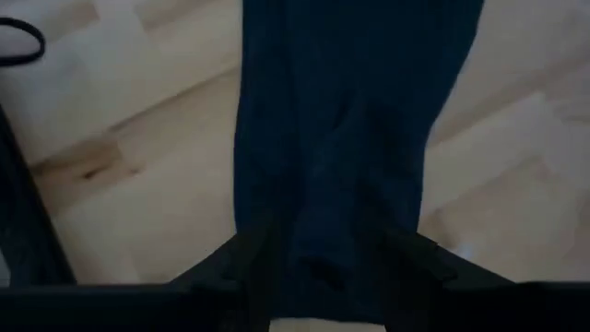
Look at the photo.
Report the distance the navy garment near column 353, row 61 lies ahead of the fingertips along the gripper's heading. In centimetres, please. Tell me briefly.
18.0cm more.
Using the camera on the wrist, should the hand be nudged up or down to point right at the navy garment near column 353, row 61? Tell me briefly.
Up from the camera's view.
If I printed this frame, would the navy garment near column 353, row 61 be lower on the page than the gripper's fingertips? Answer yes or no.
No.
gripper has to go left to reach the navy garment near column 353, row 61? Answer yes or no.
No
